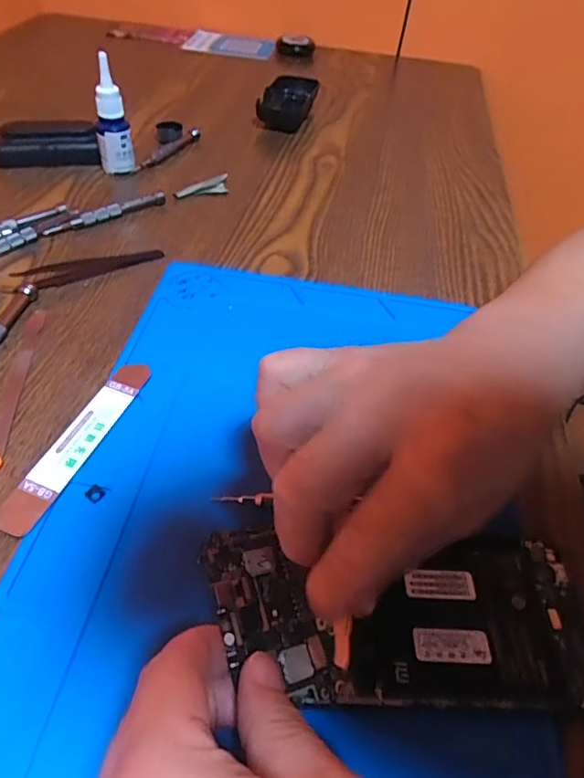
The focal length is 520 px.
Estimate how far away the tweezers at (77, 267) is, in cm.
37.2
